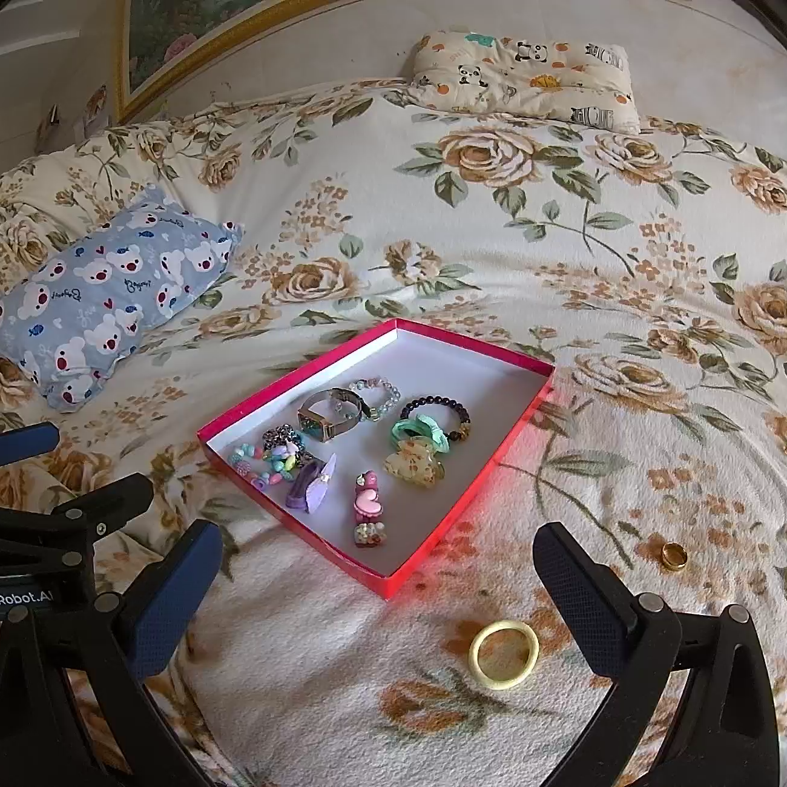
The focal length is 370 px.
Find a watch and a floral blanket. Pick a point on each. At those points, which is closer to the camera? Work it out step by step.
Watch: at (315, 424), depth ≈ 31.4 cm
Floral blanket: at (675, 263), depth ≈ 42.2 cm
Depths: 31.4 < 42.2
Answer: watch
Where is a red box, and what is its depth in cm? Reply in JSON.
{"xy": [500, 386], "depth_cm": 37.0}
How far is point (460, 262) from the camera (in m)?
0.58
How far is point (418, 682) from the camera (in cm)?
15.1
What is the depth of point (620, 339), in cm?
41.8
